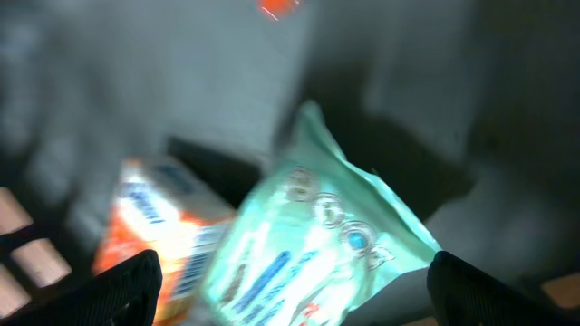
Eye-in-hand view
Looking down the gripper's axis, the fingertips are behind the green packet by 0.028 metres.
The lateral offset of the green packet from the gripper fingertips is 0.016 metres to the right.
